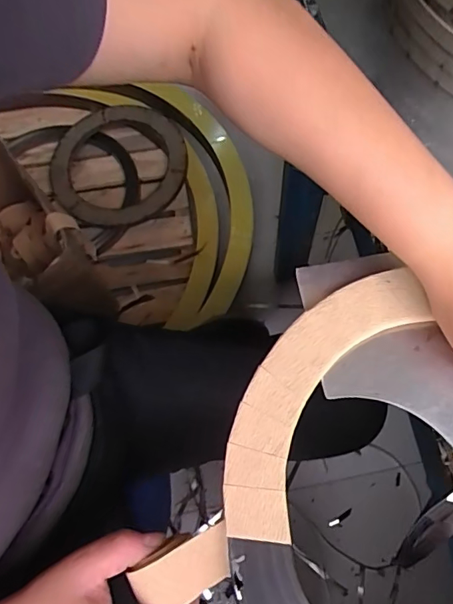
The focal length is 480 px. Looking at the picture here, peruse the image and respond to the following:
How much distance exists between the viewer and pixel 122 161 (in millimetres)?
1215

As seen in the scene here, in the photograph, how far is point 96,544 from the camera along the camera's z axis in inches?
11.63

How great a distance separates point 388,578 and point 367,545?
0.230 ft

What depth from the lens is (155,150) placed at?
1.23 metres

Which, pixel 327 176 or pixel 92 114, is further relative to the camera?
pixel 92 114

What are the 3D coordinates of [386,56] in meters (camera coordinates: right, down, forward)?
(0.154, -0.236, 0.461)

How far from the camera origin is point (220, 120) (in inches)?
45.37

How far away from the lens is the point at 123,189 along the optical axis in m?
1.19

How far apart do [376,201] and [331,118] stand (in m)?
0.06

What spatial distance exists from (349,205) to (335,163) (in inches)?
1.20

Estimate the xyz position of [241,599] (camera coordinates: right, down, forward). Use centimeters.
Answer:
(0.9, 17.8, 27.6)

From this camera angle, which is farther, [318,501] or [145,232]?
[145,232]

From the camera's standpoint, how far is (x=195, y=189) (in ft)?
3.77

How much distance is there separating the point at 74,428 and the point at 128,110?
1.03 m

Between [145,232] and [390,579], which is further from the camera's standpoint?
[145,232]

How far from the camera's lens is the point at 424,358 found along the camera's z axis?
0.33 metres

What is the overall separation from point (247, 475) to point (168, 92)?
1069mm

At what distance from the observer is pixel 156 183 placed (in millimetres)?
1203

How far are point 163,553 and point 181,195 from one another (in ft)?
3.38

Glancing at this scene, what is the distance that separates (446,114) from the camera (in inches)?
17.10

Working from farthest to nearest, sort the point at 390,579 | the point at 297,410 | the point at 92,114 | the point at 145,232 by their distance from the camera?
the point at 92,114
the point at 145,232
the point at 390,579
the point at 297,410

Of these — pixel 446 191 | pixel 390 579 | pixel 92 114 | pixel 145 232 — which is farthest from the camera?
pixel 92 114

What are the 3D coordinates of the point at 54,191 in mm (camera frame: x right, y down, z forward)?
(-408, -262, 1170)
